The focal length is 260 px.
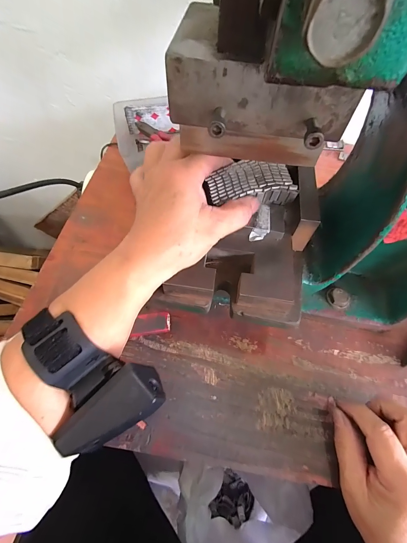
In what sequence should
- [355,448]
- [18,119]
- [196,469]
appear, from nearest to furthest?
1. [355,448]
2. [196,469]
3. [18,119]

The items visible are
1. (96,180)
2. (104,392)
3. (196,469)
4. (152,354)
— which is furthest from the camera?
(196,469)

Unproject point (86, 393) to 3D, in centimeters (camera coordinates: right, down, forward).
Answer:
(-7.6, 7.9, 17.0)

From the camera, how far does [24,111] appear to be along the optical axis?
2.835 feet

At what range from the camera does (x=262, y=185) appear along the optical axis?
0.217m

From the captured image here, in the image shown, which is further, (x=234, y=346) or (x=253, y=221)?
(x=234, y=346)

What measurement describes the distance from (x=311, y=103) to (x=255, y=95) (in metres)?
0.030

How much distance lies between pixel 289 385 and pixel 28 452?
220 mm

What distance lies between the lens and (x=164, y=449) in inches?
9.21

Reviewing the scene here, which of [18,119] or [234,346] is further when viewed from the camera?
[18,119]

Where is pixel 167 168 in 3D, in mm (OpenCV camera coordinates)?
(-26, -74, 188)

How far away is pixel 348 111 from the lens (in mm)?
141

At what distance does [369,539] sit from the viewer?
7.65 inches

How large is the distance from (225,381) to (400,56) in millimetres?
257

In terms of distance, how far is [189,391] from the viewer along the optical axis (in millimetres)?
257

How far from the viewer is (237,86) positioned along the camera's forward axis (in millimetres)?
139

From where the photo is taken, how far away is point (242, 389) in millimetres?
260

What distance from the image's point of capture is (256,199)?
220mm

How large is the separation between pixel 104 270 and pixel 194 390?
15.3 centimetres

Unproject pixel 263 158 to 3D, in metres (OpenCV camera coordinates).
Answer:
(0.044, -0.083, 0.192)

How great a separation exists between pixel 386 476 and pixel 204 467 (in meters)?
0.416

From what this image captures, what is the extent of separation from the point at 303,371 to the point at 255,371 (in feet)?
0.162

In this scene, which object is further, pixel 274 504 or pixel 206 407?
pixel 274 504
